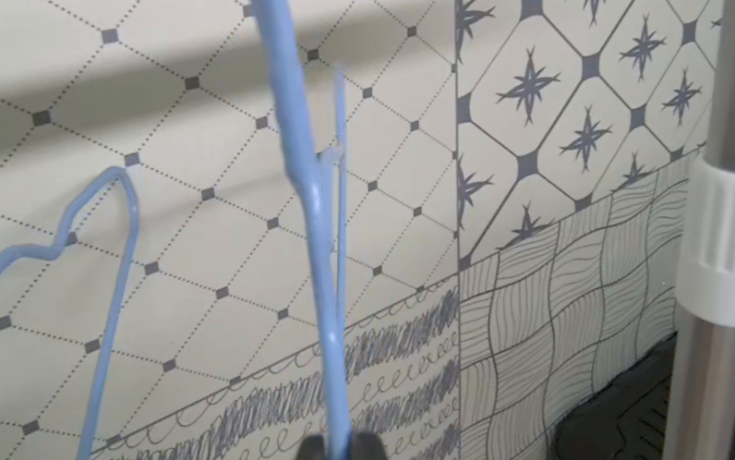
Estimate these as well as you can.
Looking at the spot at pixel (133, 200) and the spot at pixel (515, 168), the camera sits closer to the spot at pixel (133, 200).
Looking at the spot at pixel (196, 405) and the spot at pixel (582, 352), the camera sits closer to the spot at pixel (196, 405).
Looking at the spot at pixel (198, 333) and the spot at pixel (174, 85), the camera sits closer to the spot at pixel (174, 85).
The camera's distance to the spot at pixel (412, 187) comes out to 40 cm.
